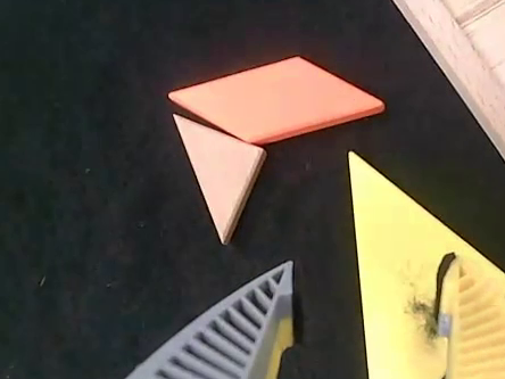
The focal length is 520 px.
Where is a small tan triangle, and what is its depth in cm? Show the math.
Position in the image: (225, 165)
Edge pixels: (197, 180), (265, 154)
Size in the image = √((265 − 197)² + (180 − 154)²) = 73 px
Real size ≈ 2.6 cm
Distance = focal length × real size / size in the image = 520 × 2.6 / 73 = 18.5 cm
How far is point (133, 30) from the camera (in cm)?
19.3
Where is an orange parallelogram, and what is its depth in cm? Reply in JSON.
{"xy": [274, 99], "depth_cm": 18.0}
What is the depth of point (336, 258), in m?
0.17
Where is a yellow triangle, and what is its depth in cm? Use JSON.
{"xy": [411, 274], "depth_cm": 17.0}
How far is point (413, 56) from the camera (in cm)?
18.2
